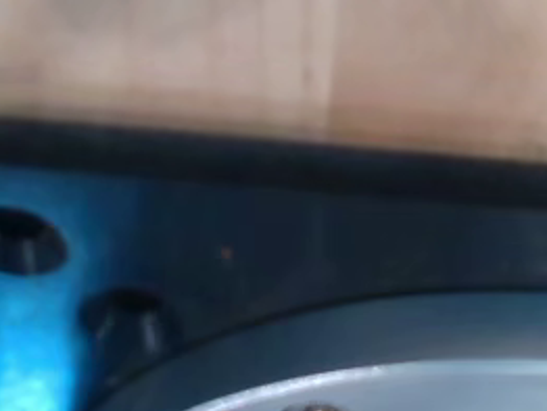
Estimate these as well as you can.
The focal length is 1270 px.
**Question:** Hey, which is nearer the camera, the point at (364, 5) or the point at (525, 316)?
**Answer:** The point at (364, 5)

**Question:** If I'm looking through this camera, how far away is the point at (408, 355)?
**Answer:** 135 mm

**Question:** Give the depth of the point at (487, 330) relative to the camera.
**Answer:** 136 mm

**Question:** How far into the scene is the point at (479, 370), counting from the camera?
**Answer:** 133 mm

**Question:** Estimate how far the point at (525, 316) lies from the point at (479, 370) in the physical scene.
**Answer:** 8 mm

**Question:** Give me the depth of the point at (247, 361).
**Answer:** 143 mm

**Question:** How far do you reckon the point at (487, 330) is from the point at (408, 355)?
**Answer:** 9 mm

